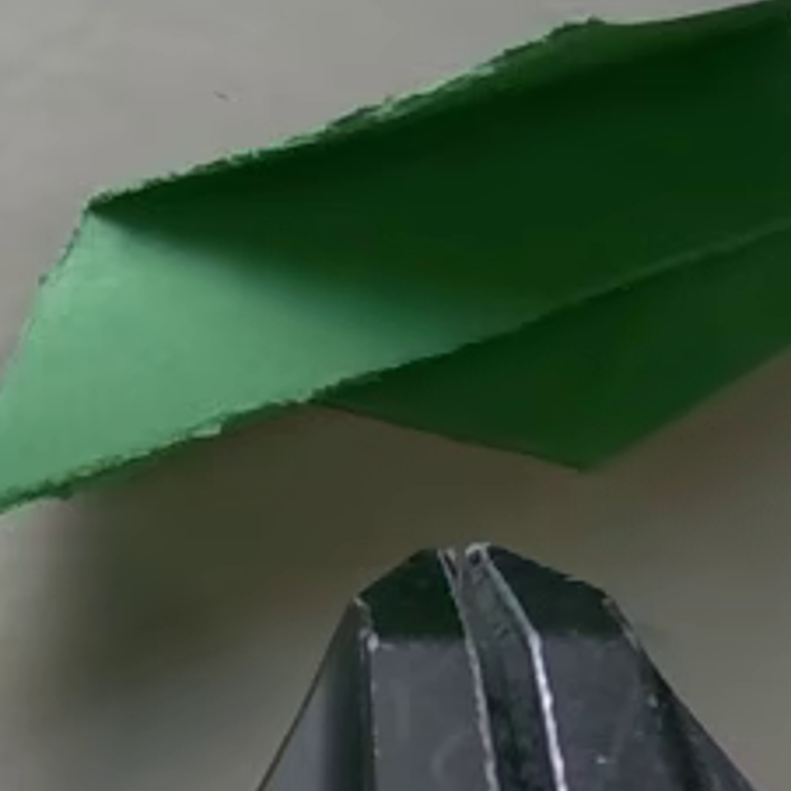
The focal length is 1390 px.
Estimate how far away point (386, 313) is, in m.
0.152
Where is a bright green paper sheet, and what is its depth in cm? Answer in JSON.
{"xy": [530, 257], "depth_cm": 16.2}
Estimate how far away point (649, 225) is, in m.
0.170
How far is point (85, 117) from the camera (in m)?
0.171
